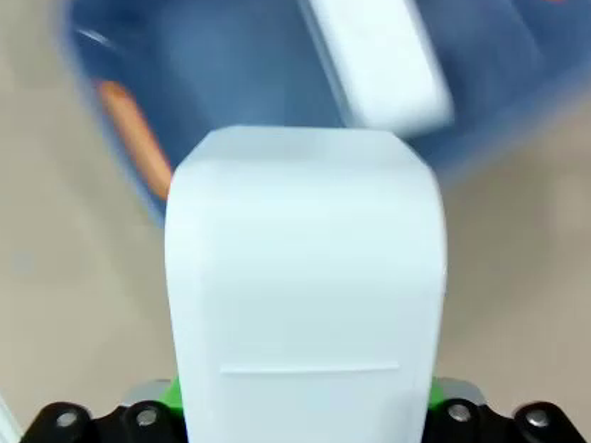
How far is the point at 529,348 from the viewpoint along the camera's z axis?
0.343m

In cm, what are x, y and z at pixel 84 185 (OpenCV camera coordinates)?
(-15.3, -2.6, 35.3)

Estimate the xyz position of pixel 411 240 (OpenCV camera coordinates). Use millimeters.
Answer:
(18, 3, 81)

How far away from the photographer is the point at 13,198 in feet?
1.168

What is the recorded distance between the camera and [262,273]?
8.0 cm

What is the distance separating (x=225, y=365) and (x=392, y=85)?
207 mm

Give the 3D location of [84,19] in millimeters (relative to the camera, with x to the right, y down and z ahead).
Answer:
(-124, -119, 270)

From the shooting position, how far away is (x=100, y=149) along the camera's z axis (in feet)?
1.151

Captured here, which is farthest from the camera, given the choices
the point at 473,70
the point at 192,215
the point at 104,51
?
the point at 473,70

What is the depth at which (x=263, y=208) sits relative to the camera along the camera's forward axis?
0.259 feet

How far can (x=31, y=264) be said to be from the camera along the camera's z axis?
0.358 meters

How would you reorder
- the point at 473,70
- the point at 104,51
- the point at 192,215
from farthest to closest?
the point at 473,70 > the point at 104,51 > the point at 192,215

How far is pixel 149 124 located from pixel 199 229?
0.262 m

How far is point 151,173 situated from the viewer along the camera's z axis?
0.893 feet

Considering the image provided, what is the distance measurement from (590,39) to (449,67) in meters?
0.101

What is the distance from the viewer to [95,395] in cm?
36.0

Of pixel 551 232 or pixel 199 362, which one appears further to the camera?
pixel 551 232

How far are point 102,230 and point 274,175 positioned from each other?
30.4 cm

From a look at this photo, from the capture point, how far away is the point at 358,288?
8.1 centimetres

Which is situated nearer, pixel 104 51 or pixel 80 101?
pixel 104 51

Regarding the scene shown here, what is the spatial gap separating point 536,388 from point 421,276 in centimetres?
32.9

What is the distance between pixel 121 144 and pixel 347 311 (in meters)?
0.210

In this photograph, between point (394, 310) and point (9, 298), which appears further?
point (9, 298)
